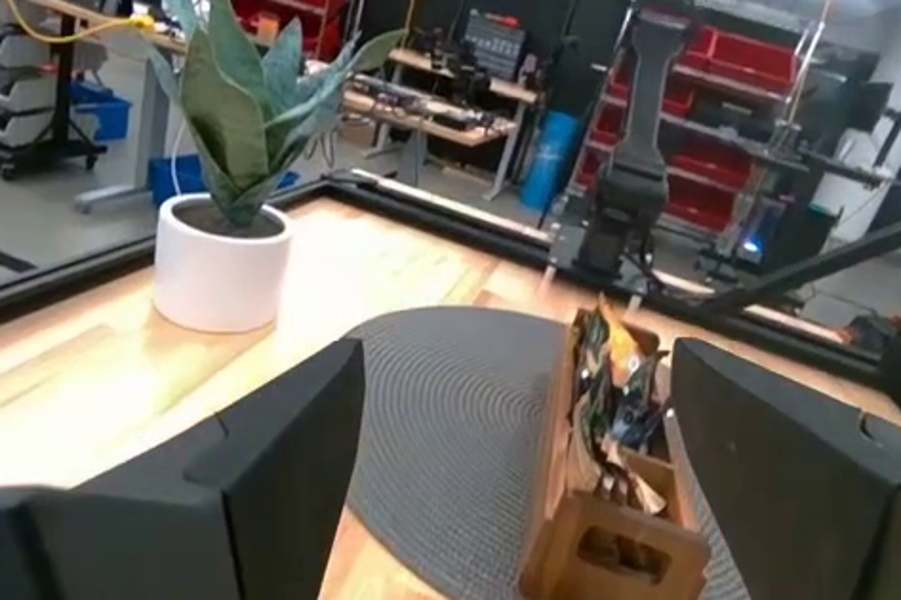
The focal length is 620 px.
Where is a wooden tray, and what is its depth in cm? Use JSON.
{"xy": [560, 570], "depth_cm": 28.8}
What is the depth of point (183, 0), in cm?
42.5
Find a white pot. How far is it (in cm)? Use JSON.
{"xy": [221, 273], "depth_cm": 43.0}
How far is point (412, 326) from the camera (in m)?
0.534
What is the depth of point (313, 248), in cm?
64.0
